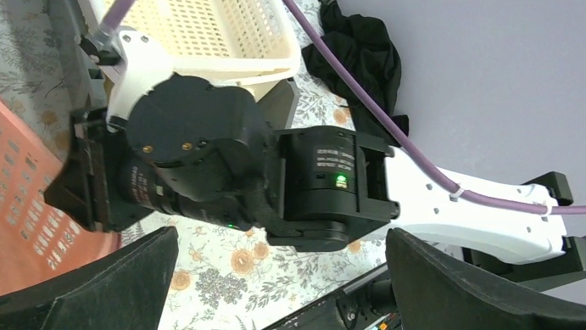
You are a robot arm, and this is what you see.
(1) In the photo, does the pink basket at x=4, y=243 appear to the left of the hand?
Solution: yep
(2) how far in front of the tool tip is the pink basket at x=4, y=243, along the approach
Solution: about 0.139 meters
